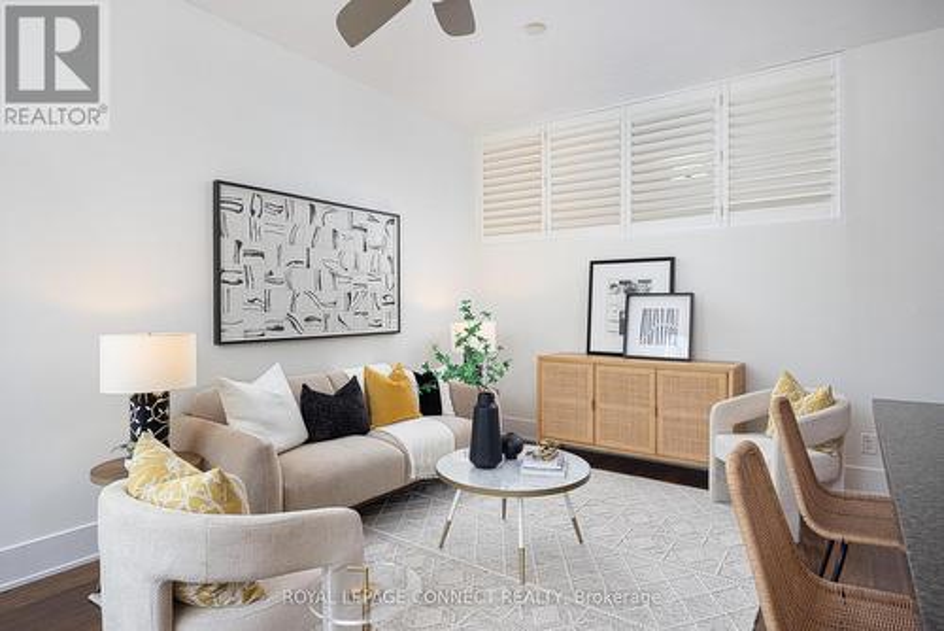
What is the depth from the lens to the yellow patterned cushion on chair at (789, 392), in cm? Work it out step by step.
Edges: (776, 381), (805, 400)
Real size across the view ~ 21.7 cm
Size in the image = sqrt((805 - 776)**2 + (400 - 381)**2) = 35 px
Focal length ~ 550 px
Distance from the camera = focal length * real size / size in the image = 550 * 21.7 / 35 = 341.0 cm
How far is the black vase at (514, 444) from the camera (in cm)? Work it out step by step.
Edges: (512, 432), (512, 460)
Real size across the view ~ 14.7 cm
Size in the image = 460 - 432 = 28 px
Distance from the camera = focal length * real size / size in the image = 550 * 14.7 / 28 = 288.8 cm
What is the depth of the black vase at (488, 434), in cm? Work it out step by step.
Edges: (486, 391), (485, 469)
Real size across the view ~ 39.4 cm
Size in the image = sqrt((486 - 485)**2 + (469 - 391)**2) = 78 px
Distance from the camera = focal length * real size / size in the image = 550 * 39.4 / 78 = 277.8 cm
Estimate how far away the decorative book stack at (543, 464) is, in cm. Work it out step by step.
Edges: (520, 466), (566, 463)
Real size across the view ~ 23.1 cm
Size in the image = sqrt((566 - 520)**2 + (466 - 463)**2) = 46 px
Distance from the camera = focal length * real size / size in the image = 550 * 23.1 / 46 = 276.2 cm
